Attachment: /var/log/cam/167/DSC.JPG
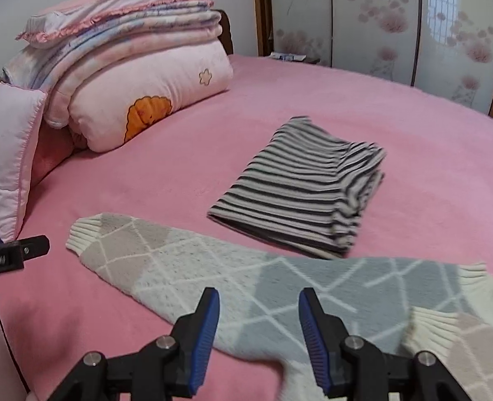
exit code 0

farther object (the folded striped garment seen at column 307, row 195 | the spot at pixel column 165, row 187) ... the spot at pixel column 165, row 187
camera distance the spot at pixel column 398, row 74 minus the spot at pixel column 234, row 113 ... 81cm
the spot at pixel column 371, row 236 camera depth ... 33cm
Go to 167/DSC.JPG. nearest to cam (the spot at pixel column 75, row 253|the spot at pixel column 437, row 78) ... the spot at pixel column 75, row 253
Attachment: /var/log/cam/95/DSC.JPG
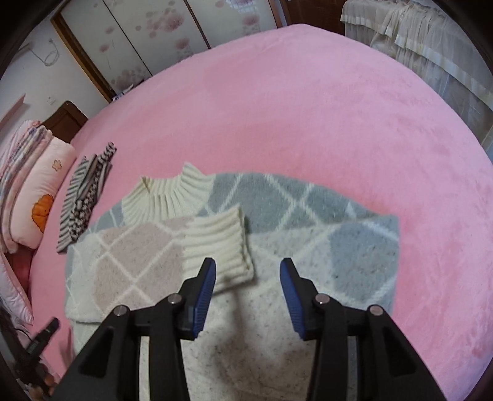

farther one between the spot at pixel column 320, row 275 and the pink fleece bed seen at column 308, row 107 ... the pink fleece bed seen at column 308, row 107
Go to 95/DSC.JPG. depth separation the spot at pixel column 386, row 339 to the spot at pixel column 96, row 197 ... 30cm
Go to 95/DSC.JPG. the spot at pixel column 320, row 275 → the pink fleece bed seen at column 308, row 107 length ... 23cm
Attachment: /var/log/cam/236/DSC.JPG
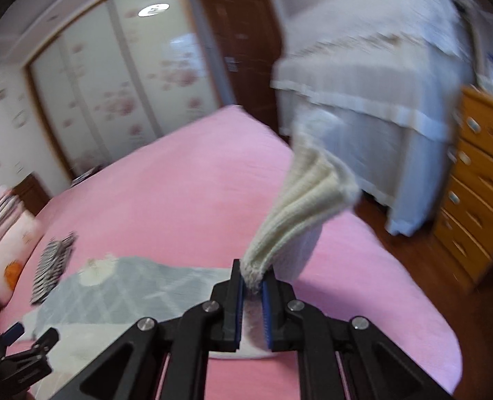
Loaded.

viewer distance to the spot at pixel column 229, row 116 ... 119cm
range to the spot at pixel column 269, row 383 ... 17cm
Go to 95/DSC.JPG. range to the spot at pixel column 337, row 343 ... 5cm
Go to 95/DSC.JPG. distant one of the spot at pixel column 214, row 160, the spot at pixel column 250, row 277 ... the spot at pixel column 214, row 160
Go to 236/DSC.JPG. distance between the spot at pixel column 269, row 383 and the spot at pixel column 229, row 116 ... 124cm
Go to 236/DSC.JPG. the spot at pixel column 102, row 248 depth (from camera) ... 50cm
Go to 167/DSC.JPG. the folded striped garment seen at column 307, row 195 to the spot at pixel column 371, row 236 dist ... 11cm
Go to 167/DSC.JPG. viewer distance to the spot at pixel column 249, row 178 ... 42cm
